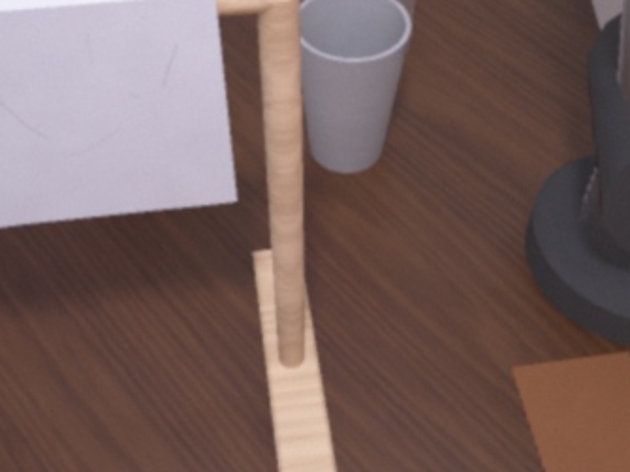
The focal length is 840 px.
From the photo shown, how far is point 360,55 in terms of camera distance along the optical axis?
23.00 inches

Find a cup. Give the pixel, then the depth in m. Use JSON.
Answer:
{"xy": [350, 85], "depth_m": 0.522}

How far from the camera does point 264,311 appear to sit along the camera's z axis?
0.518 m

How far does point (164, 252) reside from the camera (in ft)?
1.833

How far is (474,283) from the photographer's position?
1.788ft

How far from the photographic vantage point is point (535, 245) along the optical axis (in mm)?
532

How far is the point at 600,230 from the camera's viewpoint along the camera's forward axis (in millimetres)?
504

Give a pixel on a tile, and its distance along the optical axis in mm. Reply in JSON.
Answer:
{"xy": [593, 422], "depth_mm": 485}

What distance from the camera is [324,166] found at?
23.80 inches

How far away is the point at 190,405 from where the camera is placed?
49.4cm
